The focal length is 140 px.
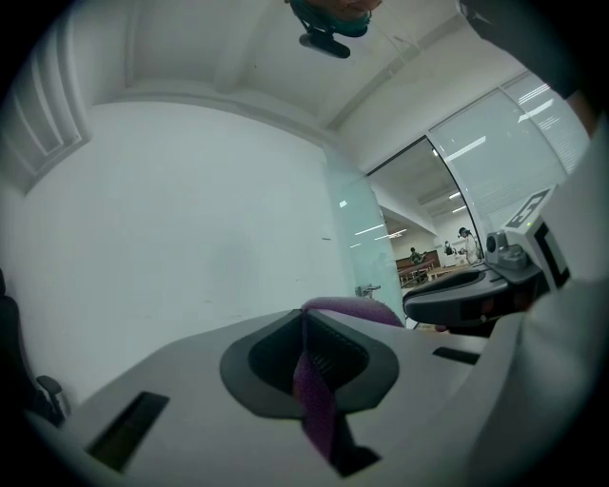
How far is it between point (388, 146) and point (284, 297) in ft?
6.976

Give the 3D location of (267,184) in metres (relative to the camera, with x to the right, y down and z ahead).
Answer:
(-0.233, -0.382, 0.903)

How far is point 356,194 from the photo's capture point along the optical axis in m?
1.423

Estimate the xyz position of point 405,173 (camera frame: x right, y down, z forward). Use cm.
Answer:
(253.4, -167.1, 289.3)

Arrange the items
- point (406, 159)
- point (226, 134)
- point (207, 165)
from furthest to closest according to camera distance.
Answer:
1. point (406, 159)
2. point (226, 134)
3. point (207, 165)

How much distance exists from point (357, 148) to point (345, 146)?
0.868ft

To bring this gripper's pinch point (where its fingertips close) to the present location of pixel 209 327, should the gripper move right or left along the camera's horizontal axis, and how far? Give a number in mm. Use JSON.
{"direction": "left", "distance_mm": 420}

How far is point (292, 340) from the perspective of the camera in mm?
87

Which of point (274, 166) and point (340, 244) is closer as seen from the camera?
point (274, 166)

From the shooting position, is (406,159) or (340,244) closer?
(340,244)

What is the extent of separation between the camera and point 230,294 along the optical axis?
2.017 feet

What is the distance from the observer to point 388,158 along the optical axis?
1.438 metres

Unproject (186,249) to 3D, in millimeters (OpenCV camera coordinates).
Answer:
(-540, 39, 556)

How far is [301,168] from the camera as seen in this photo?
1126 mm

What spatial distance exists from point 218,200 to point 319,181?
844mm

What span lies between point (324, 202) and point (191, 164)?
980 mm

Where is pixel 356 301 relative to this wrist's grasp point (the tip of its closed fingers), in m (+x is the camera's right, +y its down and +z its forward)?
(0.042, 0.003, 0.014)

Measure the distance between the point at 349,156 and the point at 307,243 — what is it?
6.055 feet

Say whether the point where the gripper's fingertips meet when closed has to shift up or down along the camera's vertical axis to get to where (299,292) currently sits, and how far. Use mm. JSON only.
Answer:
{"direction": "down", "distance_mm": 246}

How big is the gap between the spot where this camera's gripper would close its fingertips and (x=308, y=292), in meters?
0.777

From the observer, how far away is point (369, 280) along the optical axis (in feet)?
3.541

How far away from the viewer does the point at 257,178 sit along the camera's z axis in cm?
86.9

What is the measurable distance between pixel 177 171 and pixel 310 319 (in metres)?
0.963

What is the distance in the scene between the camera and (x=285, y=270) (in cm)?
80.8

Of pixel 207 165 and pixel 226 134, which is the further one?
pixel 226 134

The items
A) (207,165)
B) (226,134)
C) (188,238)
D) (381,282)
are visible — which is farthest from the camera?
(381,282)

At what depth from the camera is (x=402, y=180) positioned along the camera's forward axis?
3130 millimetres
